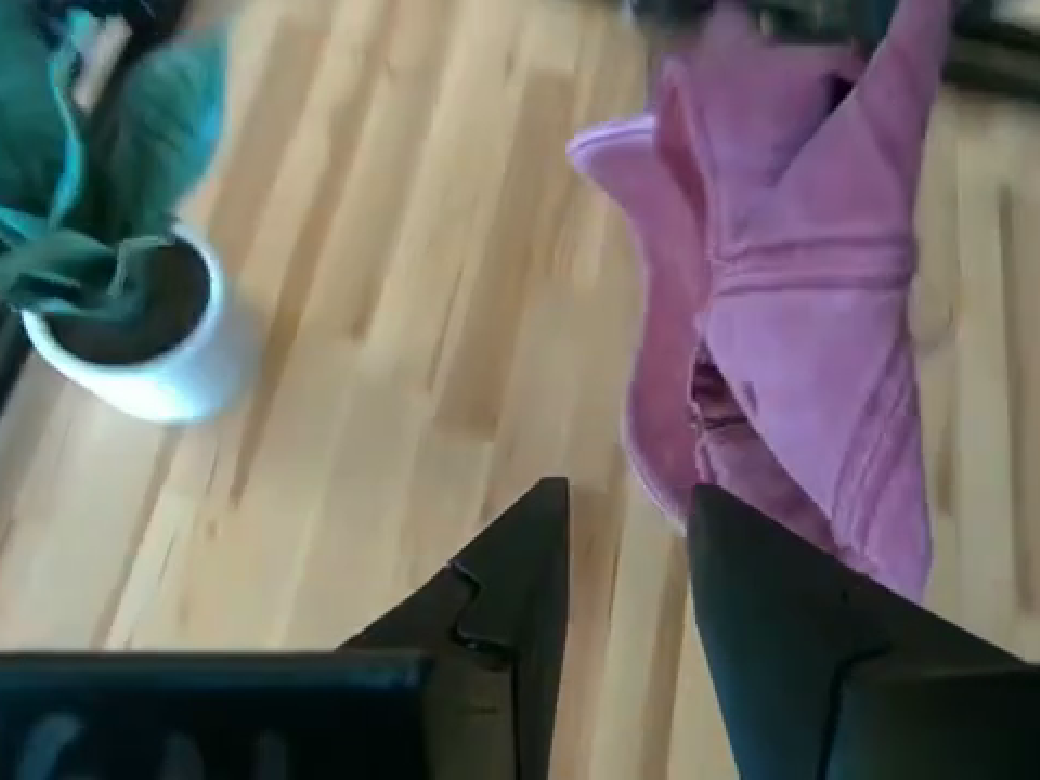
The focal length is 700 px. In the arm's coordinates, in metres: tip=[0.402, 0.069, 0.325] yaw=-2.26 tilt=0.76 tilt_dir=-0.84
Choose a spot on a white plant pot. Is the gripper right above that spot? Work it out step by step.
White plant pot: pixel (176, 388)
Going straight down, the gripper lands at: (526, 645)
Error right in the picture ≈ -0.192 m
Error up in the picture ≈ 0.124 m
Picture right, in the arm's axes = (cos(yaw), sin(yaw)) = (cos(-2.26), sin(-2.26)) = (-0.636, -0.772)
Picture up, in the arm's axes = (-sin(yaw), cos(yaw)) = (0.772, -0.636)
Move = error right * picture right + error up * picture up = -0.192 * (-0.636, -0.772) + 0.124 * (0.772, -0.636) = (0.218, 0.069) m
Goal = tip + move = (0.402, 0.069) + (0.218, 0.069) = (0.620, 0.138) m
Distance to move = sqrt(0.218^2 + 0.069^2) = 0.229 m
Lined up (within 0.02 m)? 0.229 >= 0.02, so no
